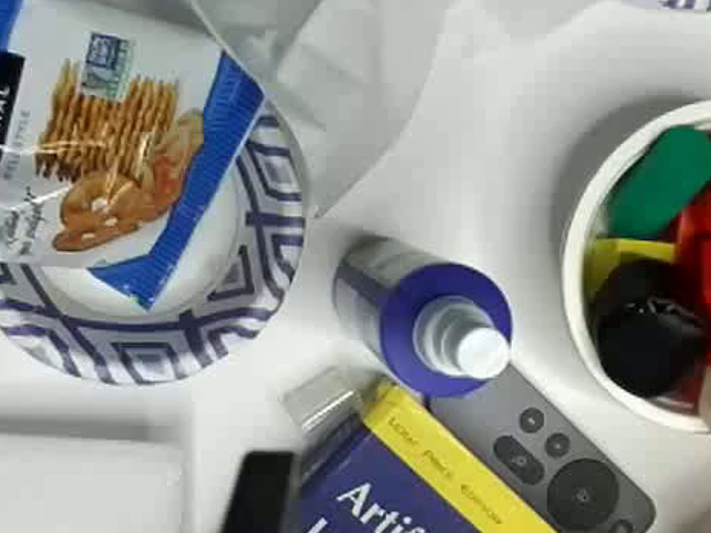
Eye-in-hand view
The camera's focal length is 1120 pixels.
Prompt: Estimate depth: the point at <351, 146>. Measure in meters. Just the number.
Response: 0.493

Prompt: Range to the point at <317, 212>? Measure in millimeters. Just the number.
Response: 526

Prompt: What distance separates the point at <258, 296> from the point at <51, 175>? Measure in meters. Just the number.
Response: 0.111

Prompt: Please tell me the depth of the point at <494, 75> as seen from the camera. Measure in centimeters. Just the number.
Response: 55.4

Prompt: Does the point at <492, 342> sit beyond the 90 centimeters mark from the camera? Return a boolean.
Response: False

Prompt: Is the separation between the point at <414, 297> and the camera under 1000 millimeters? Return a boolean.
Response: True

